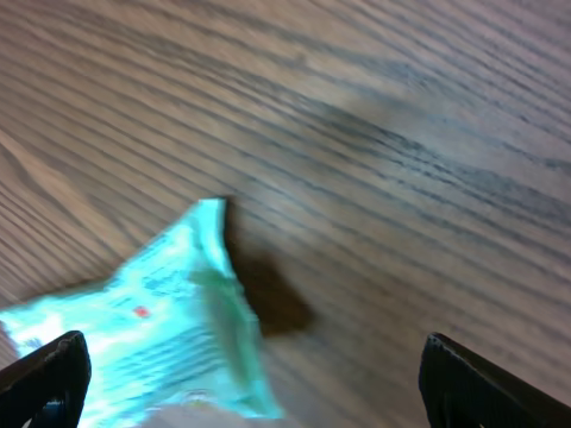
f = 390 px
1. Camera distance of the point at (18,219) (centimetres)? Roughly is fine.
18cm
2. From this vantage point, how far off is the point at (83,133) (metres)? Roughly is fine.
0.17m
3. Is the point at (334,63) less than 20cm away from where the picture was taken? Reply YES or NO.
YES
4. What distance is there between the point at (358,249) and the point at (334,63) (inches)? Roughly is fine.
3in
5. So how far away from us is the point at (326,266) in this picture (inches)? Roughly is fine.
6in
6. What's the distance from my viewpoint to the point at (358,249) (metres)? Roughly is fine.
0.16m
